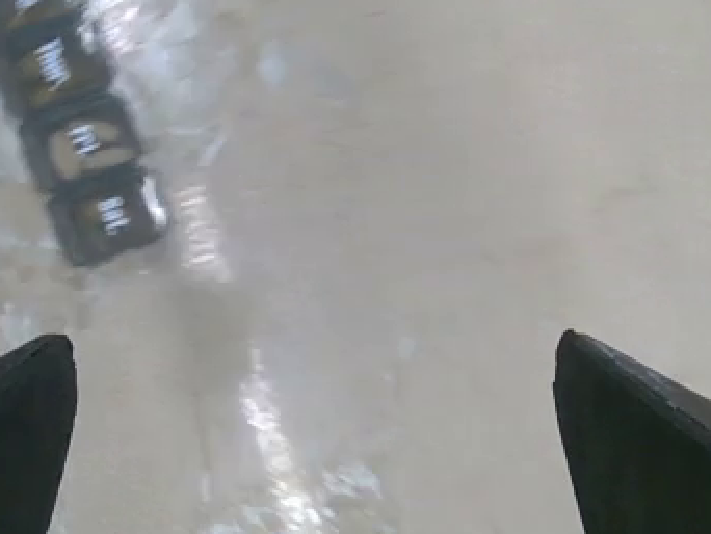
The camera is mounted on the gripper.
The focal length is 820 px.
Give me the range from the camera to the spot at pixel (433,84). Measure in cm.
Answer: That's 34.7 cm.
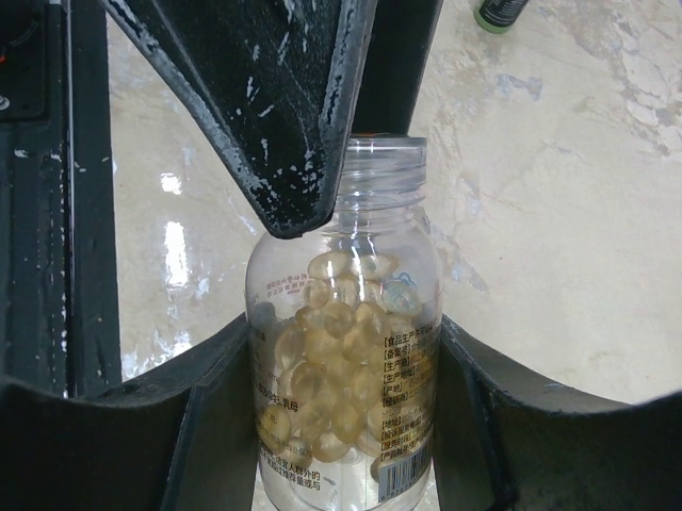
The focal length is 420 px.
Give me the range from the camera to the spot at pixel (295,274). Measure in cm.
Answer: That's 9.0 cm.
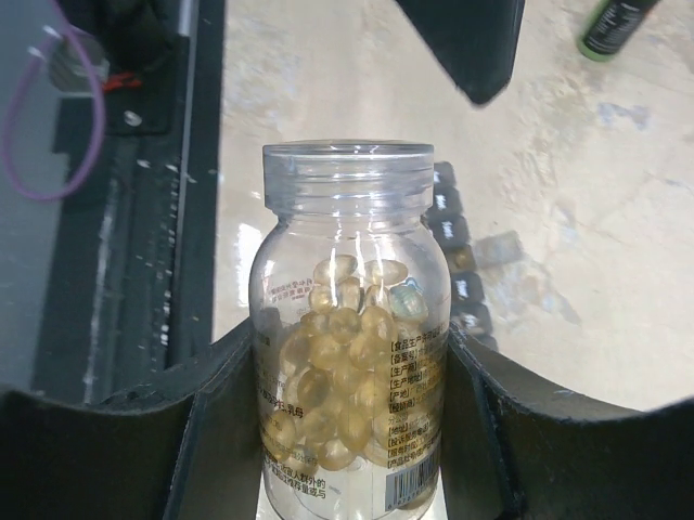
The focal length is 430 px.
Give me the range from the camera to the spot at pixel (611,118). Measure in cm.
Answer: That's 45.8 cm.
